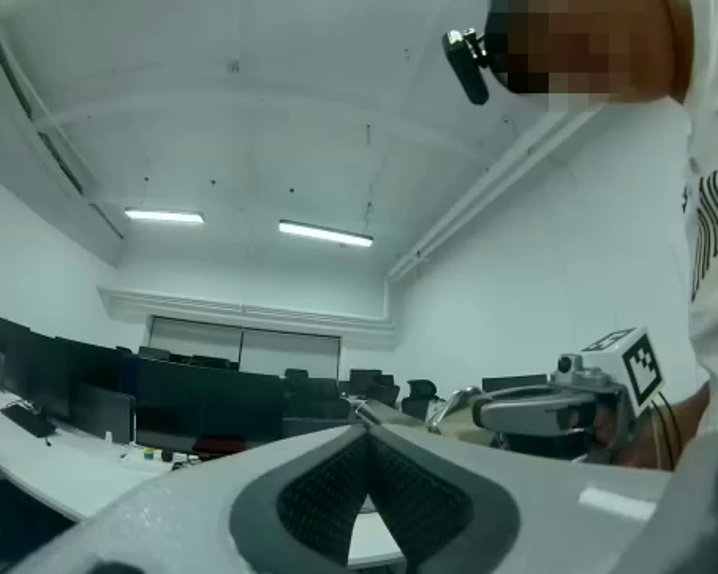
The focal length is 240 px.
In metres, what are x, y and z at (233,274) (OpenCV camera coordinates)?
(-2.215, -0.251, 3.962)

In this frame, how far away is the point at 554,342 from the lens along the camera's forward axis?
61.12 inches

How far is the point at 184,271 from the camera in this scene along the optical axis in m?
3.751

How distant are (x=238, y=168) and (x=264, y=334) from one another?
2.702 metres

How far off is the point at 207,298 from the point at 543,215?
4.441 metres

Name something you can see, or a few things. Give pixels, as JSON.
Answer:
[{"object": "long white desk", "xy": [35, 465]}]

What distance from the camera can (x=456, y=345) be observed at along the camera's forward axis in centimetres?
273.9

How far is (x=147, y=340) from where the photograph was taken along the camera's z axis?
344.7 cm

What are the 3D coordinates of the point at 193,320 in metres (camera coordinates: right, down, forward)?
(-2.927, 0.537, 3.727)

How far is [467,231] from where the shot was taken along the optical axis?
9.528ft

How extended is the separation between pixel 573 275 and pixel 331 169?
8.913ft

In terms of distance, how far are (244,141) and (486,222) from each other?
2.904m

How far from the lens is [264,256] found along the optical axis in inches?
164.73

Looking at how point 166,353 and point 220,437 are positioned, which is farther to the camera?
point 166,353

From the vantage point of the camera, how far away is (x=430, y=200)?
122.72 inches

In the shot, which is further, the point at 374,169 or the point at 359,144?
the point at 374,169

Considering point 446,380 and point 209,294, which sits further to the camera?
point 209,294

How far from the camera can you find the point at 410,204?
3.249m
